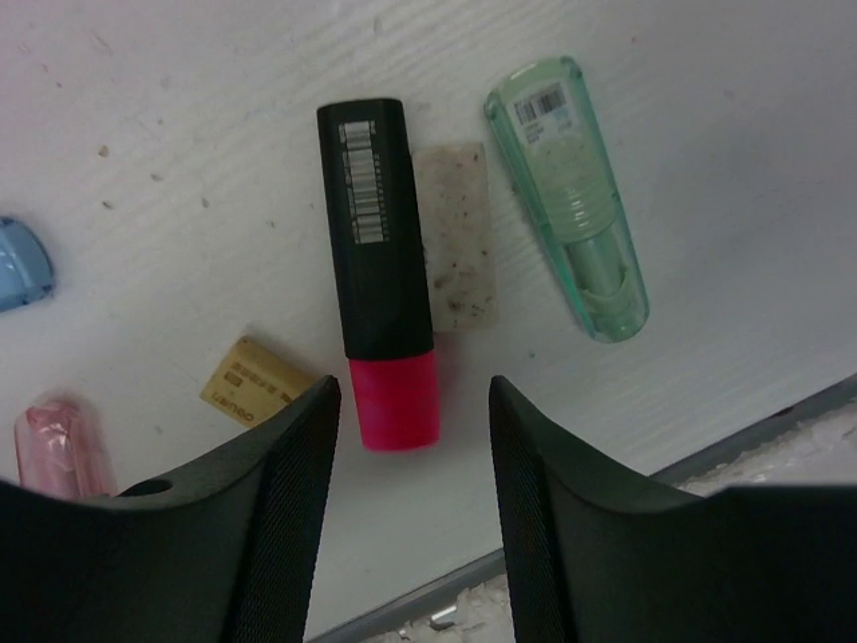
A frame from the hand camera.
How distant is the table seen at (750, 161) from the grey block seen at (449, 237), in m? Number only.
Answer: 0.093
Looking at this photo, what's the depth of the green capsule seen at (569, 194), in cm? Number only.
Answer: 14.5
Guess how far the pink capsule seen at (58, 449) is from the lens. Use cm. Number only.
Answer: 17.0
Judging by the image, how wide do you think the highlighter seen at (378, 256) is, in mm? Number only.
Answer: 26
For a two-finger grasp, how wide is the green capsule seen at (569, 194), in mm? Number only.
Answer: 26
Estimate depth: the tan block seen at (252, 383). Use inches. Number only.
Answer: 6.4
